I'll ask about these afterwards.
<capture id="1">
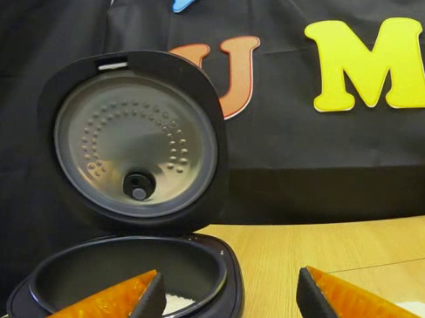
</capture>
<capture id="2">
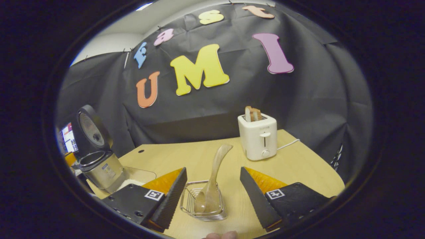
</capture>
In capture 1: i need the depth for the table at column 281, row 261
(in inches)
20.7

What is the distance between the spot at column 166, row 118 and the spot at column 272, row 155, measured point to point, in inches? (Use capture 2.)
27.8

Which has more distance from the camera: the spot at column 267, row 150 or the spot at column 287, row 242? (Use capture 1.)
spot at column 267, row 150

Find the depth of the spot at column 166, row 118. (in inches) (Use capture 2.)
28.8

